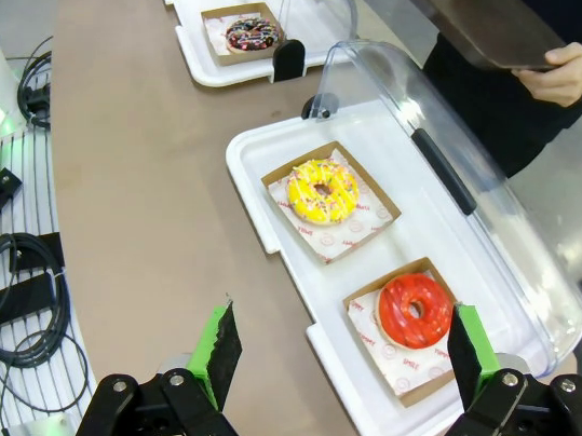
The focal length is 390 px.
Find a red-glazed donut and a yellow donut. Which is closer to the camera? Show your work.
Red-glazed donut: at (407, 294), depth ≈ 44.8 cm
Yellow donut: at (321, 187), depth ≈ 50.9 cm
Depths: 44.8 < 50.9
Closer to the camera: red-glazed donut
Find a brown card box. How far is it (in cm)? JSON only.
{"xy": [419, 267], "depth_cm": 48.6}
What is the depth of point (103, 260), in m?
0.43
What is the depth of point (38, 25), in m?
1.60
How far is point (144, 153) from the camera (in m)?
0.51
